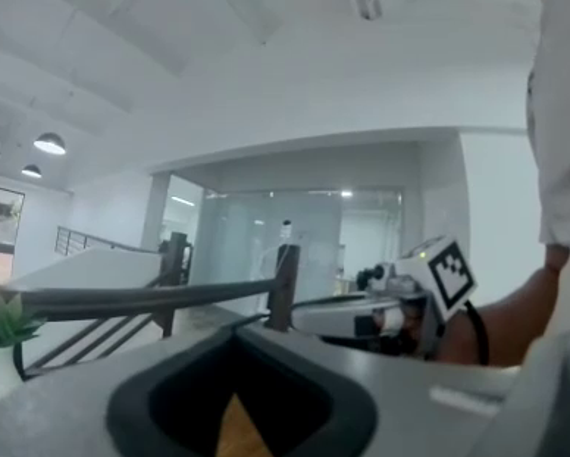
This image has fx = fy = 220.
[request] Compare the spot at <313, 285> with the spot at <334, 52>: which one is closer to the camera?
[reply] The spot at <334, 52>
[request] Tell me which of the spot at <59, 276> and the spot at <247, 231> sits nearer to the lens.
[reply] The spot at <59, 276>
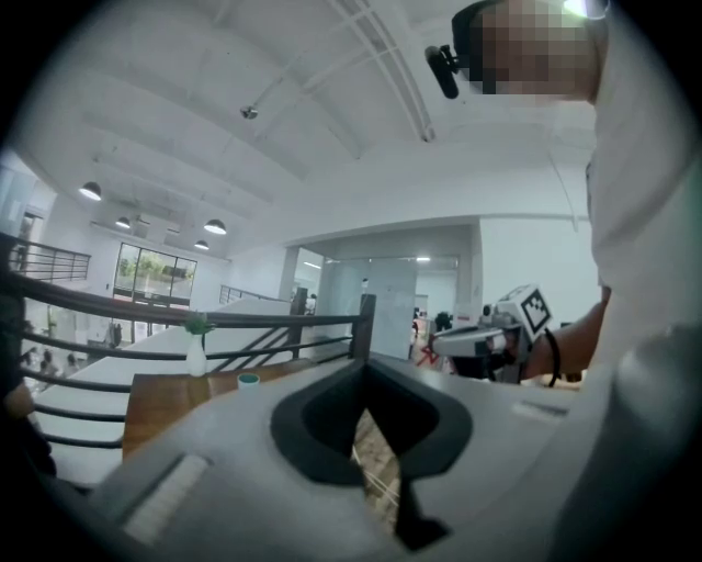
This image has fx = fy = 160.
[request] Compare the spot at <461, 190> with the spot at <205, 269>: which one is closer to the camera?
[reply] The spot at <461, 190>
[request] Tell me which of the spot at <252, 233> and the spot at <234, 226> sits nearer to the lens.
[reply] The spot at <252, 233>
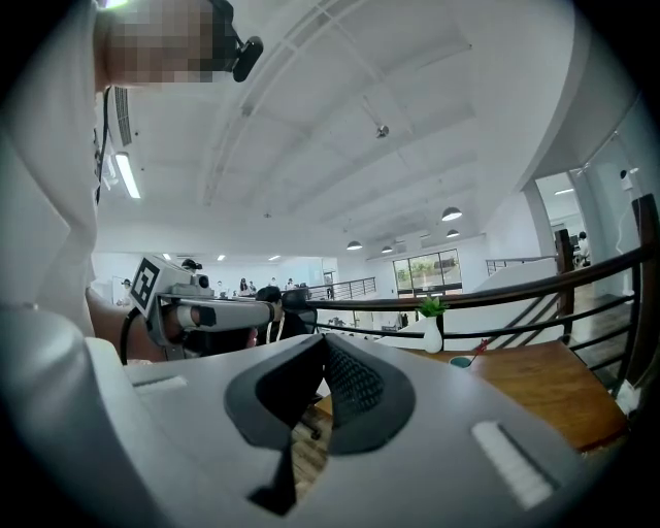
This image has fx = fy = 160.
[request] Compare the spot at <431, 309> with the spot at <434, 284>: which one is closer to the camera?
[reply] The spot at <431, 309>
[request] Tell me which of the spot at <221, 174> and the spot at <393, 173> sits nearer to the lens.
[reply] The spot at <221, 174>
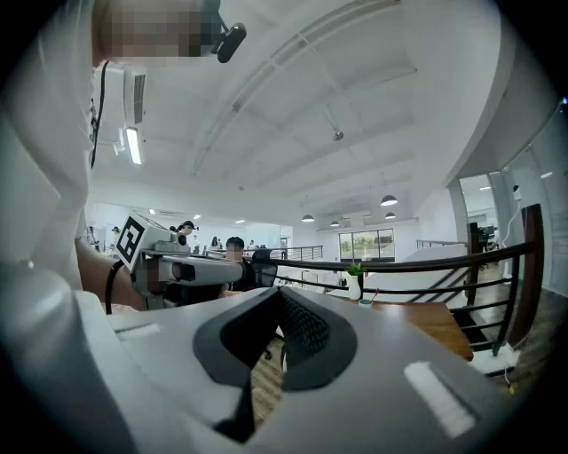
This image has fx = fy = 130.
[request] Compare the spot at <283, 150> with the spot at <352, 105>: which one is closer to the camera?
[reply] The spot at <352, 105>
[request] Tell me which of the spot at <199, 111> and the spot at <314, 253> sits nearer to the lens.
[reply] The spot at <199, 111>
